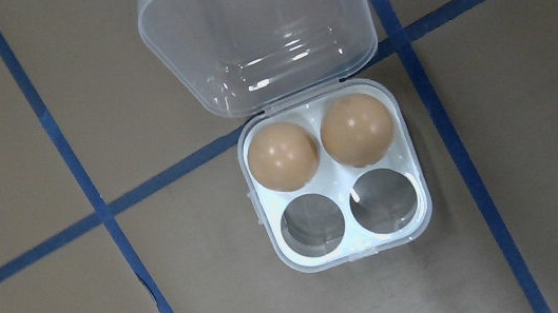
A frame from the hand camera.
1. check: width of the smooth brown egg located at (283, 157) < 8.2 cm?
Yes
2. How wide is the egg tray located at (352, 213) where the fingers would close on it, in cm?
10.5
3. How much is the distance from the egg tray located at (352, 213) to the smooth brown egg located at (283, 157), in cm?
6.2
